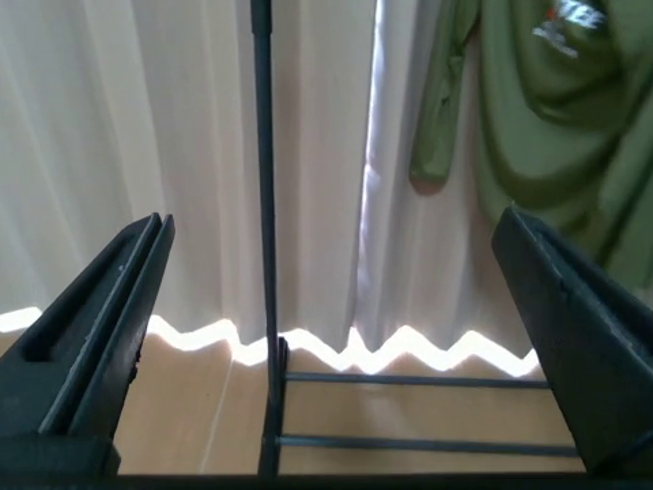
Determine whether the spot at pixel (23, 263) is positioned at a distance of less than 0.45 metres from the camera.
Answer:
No.
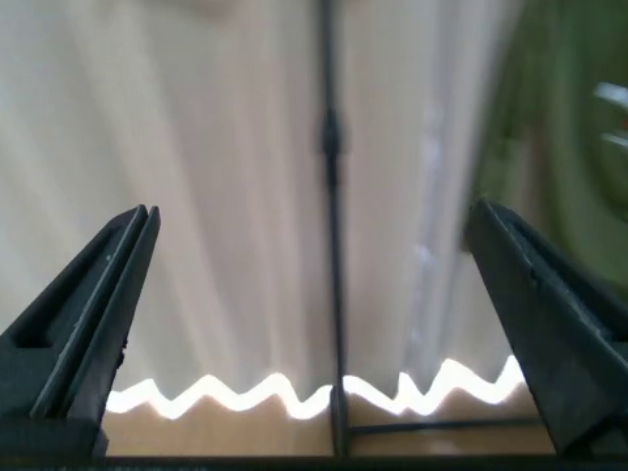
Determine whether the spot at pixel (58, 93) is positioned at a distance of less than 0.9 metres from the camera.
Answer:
Yes.
